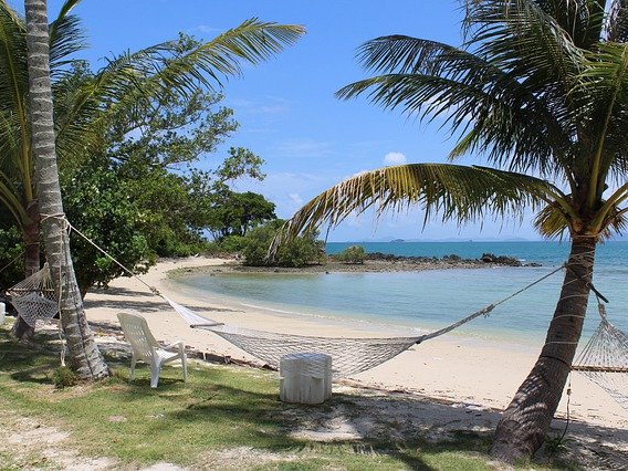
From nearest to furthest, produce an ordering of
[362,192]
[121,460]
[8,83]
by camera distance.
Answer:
[121,460] → [362,192] → [8,83]

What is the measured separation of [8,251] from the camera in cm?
939

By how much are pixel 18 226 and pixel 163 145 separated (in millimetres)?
6027

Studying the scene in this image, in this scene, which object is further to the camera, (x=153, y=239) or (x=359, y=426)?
(x=153, y=239)

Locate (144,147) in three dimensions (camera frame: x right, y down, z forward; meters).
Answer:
(-4.02, -2.08, 14.77)

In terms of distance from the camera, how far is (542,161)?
433 cm

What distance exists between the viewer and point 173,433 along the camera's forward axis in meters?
3.98

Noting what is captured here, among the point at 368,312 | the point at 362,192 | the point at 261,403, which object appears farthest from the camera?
the point at 368,312

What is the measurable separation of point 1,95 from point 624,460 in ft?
20.0

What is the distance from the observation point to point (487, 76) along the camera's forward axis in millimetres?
4166

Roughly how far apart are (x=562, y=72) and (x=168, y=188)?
36.0 ft

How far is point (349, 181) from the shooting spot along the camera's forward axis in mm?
4018

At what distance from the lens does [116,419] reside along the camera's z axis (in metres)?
4.30

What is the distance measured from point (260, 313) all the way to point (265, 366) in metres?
9.80

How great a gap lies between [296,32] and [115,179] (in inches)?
236

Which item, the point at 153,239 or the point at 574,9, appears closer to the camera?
the point at 574,9

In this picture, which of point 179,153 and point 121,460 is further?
point 179,153

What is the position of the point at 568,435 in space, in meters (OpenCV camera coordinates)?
(1.85, 1.45, 4.52)

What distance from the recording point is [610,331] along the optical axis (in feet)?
13.1

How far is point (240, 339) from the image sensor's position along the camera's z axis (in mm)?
4976

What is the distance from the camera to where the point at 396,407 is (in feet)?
16.6

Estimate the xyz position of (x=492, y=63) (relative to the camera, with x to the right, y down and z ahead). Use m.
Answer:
(1.22, -1.17, 4.25)

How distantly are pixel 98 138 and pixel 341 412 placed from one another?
453 centimetres
